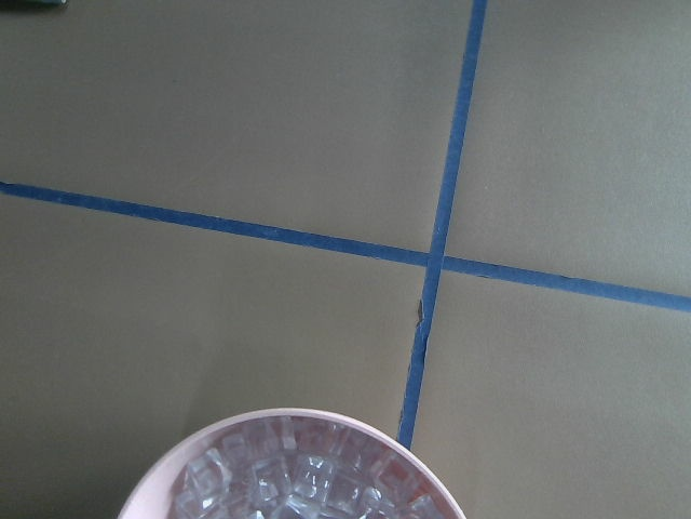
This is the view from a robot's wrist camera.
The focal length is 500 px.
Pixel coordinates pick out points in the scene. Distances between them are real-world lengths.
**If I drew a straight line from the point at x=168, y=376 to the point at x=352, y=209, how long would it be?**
7.2 inches

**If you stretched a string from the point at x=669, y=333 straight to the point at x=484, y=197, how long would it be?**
6.1 inches

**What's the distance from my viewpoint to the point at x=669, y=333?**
13.3 inches

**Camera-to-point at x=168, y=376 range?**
14.4 inches

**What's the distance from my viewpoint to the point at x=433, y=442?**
13.6 inches

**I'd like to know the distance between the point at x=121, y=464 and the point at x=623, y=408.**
14.0 inches

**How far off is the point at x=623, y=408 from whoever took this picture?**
13.3 inches

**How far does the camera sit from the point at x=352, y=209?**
14.4 inches

